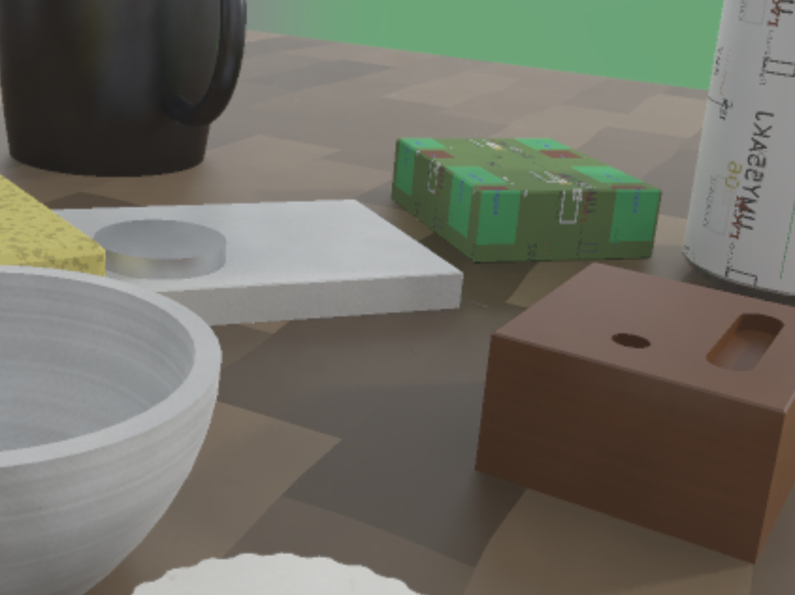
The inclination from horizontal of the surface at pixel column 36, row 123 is 84°.
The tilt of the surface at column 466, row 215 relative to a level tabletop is 90°.
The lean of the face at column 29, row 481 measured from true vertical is 4°.
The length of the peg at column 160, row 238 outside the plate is 0.6 cm.
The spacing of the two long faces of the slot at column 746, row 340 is 1.0 cm.
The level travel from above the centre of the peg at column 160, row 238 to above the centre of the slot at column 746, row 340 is 16.4 cm.
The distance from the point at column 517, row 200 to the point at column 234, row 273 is 11.1 cm.
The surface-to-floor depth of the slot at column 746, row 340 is 0.4 cm.
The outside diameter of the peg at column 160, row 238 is 3.9 cm.
